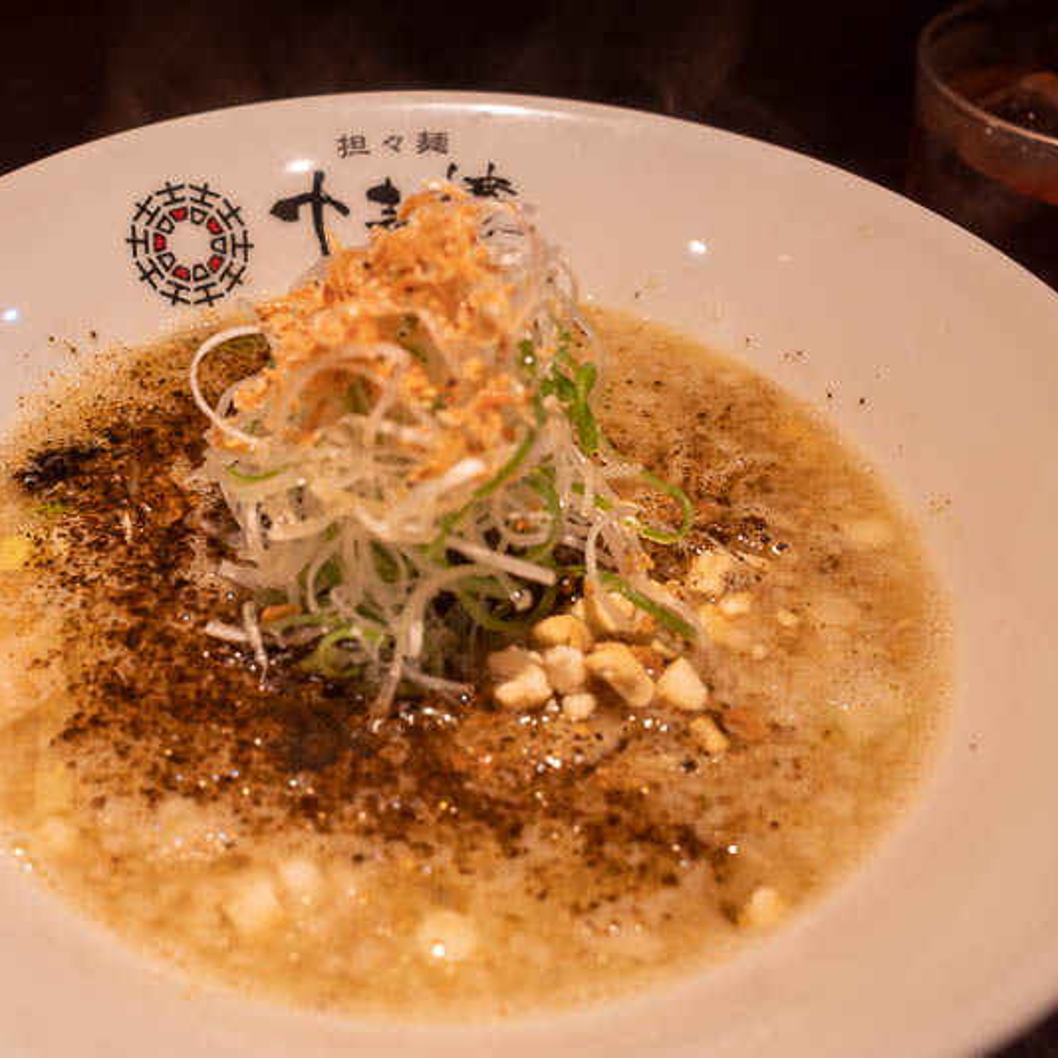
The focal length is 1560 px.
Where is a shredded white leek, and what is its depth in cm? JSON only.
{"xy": [421, 451], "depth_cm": 23.9}
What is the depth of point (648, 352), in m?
0.32
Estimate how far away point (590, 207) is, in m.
0.32
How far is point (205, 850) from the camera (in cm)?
23.0
